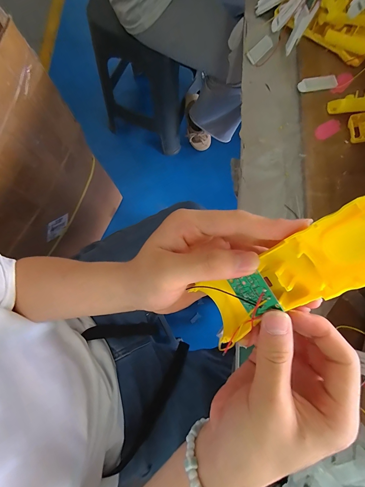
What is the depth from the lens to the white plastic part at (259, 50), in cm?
41.1
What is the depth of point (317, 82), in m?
0.379
